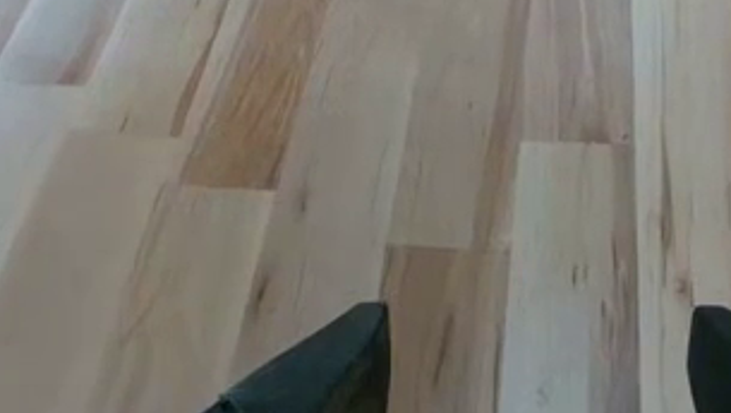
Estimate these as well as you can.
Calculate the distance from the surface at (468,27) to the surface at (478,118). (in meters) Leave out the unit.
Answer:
0.049
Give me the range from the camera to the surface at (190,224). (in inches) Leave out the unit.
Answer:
11.5
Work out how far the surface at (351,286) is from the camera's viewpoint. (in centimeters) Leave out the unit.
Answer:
26.8
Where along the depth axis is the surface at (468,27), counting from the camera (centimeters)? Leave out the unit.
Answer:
32.5
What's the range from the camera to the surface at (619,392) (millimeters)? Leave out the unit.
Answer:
234
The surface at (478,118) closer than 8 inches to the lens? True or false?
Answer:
false
